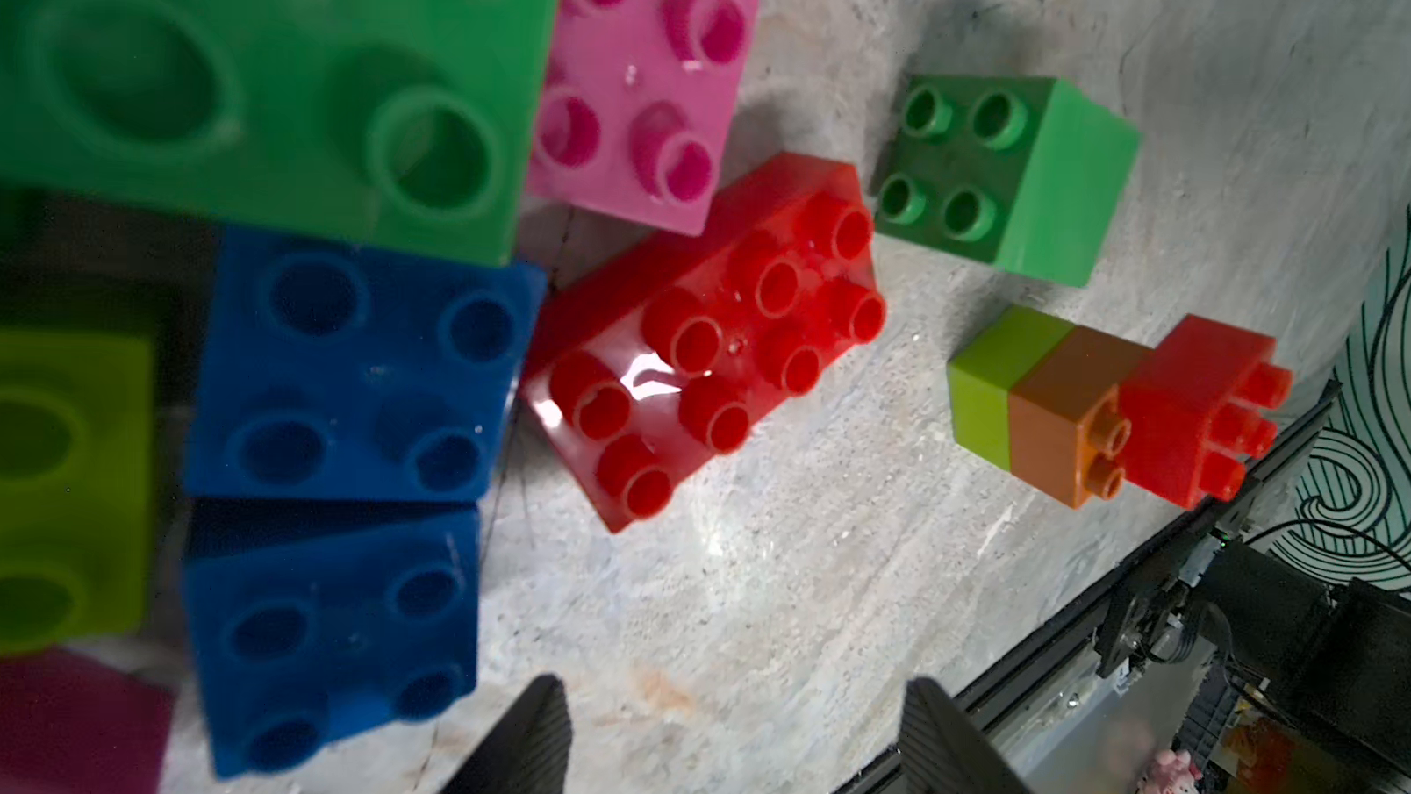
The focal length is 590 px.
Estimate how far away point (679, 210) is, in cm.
8.6
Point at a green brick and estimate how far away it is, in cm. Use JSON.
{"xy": [1011, 153], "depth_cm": 11.1}
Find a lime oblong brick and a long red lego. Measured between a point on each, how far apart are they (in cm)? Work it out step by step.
Lime oblong brick: pixel (999, 358), depth ~ 16.7 cm
Long red lego: pixel (706, 329), depth ~ 9.2 cm
Difference across the image ~ 7.9 cm
Depth difference = 16.7 - 9.2 = 7.5 cm
Distance = sqrt(difference across the image**2 + depth difference**2) = sqrt(7.9**2 + 7.5**2) = 10.9 cm
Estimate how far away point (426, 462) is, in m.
0.075
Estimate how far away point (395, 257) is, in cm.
6.5
